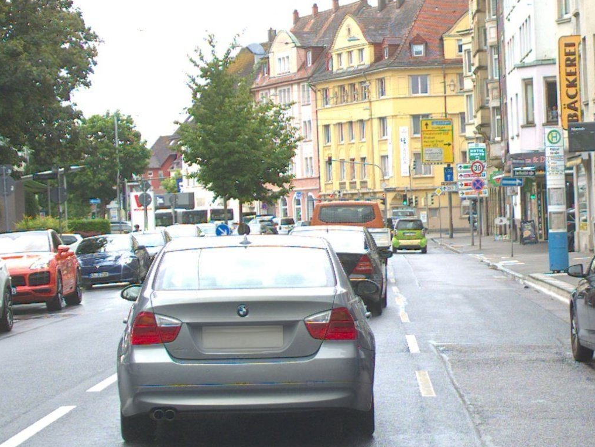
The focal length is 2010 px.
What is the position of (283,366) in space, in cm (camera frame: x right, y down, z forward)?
(-9, 89, 1263)

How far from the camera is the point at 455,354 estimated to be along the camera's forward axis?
22.5m

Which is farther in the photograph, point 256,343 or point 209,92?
point 209,92

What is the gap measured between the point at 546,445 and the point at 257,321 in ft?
7.64

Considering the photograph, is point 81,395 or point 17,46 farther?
point 17,46

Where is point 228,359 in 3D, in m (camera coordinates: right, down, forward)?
(-0.44, 0.85, 12.69)

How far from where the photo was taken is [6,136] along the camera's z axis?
200 feet

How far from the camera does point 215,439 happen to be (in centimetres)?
1391

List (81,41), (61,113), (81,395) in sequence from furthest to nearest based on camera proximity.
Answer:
(61,113)
(81,41)
(81,395)

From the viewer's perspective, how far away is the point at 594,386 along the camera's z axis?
18230 millimetres

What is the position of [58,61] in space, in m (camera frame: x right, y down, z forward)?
(-6.95, -4.68, 58.65)

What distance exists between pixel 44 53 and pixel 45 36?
2.24 meters

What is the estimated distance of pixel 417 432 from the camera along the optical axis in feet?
46.3

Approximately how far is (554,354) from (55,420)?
8732 millimetres

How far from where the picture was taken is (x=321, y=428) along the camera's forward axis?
12681 millimetres

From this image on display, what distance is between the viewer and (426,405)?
16.0 metres

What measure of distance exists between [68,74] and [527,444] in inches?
1769

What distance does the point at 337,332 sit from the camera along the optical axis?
41.6 ft

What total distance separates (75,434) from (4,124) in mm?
43109

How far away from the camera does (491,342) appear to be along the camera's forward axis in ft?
79.9

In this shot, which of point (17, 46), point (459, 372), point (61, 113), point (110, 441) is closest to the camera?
point (110, 441)

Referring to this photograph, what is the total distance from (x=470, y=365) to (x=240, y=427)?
7788 millimetres

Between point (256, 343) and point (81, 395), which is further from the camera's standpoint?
point (81, 395)
